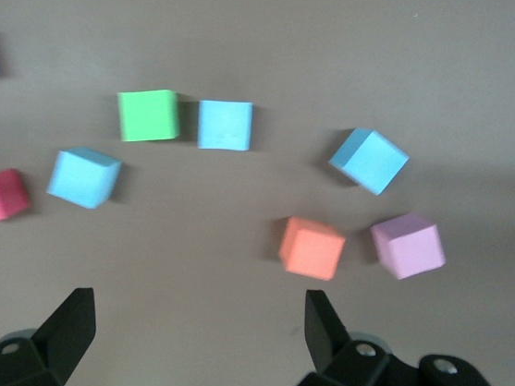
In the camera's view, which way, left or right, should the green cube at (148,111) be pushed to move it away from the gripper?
Left.

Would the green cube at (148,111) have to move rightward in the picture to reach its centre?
Yes.

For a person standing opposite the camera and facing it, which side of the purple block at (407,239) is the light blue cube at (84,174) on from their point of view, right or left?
Right.

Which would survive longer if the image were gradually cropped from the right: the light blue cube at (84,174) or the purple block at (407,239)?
The light blue cube.

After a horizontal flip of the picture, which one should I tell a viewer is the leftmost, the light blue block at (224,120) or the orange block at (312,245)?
The orange block.

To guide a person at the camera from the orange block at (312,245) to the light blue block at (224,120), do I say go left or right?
Left.

